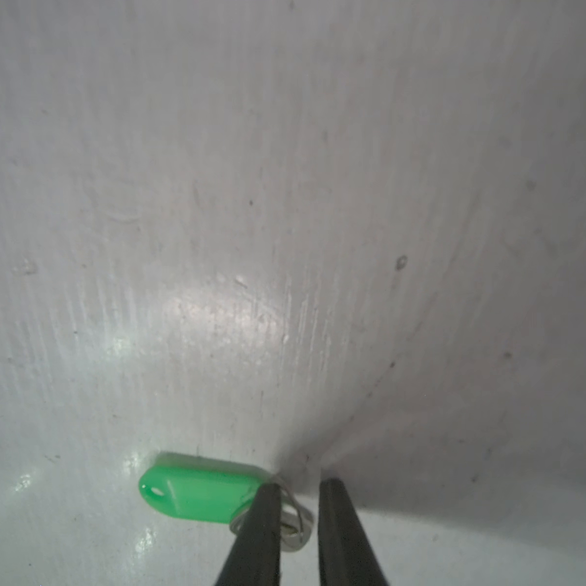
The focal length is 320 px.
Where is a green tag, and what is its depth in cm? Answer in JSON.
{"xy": [198, 489], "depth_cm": 10.0}
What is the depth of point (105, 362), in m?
0.093
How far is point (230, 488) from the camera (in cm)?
9.7
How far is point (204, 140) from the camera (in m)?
0.063
